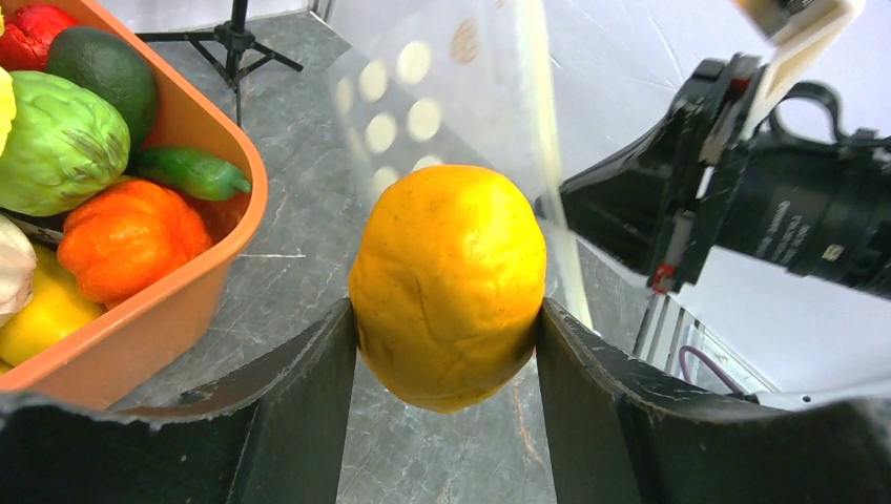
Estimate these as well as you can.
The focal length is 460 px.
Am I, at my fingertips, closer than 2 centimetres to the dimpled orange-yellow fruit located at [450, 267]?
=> No
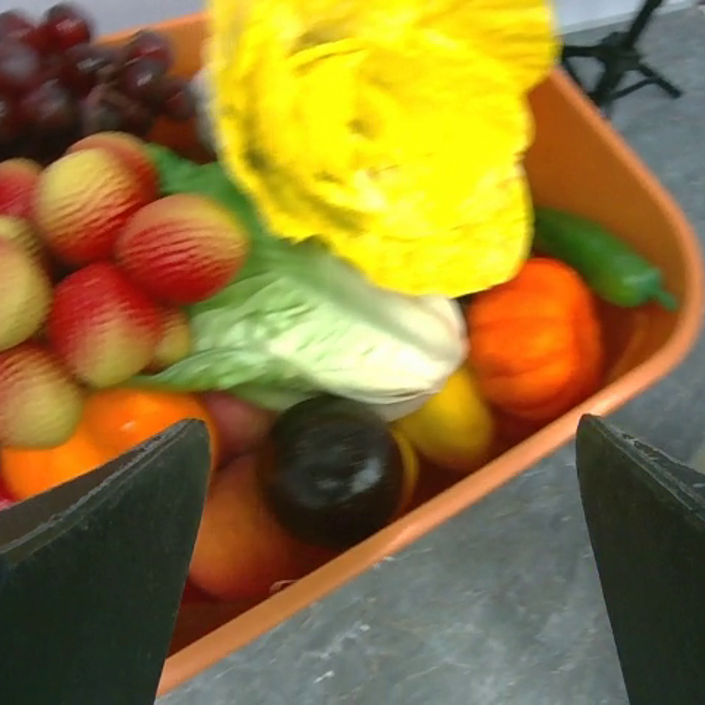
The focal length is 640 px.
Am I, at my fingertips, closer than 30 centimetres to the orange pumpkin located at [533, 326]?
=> Yes
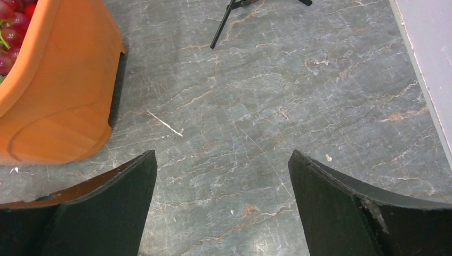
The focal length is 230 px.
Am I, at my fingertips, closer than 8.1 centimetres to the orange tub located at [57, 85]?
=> No
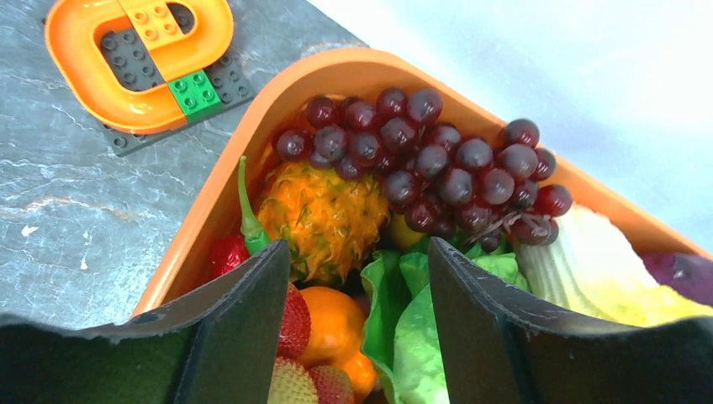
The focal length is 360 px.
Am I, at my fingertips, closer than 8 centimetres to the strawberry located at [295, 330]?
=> Yes
